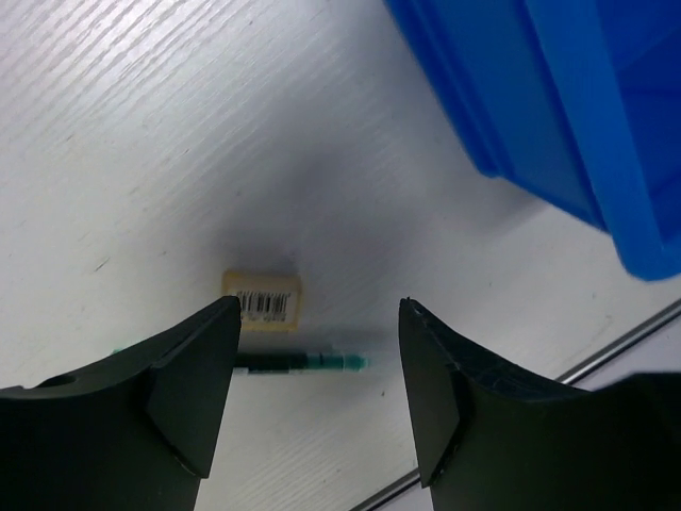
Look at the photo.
depth of the tray at (553, 117) (mm): 95
the pen at (309, 364) z-depth (mm): 193
the eraser at (263, 299) range from camera (mm): 167
point (150, 346) depth estimate (mm): 96
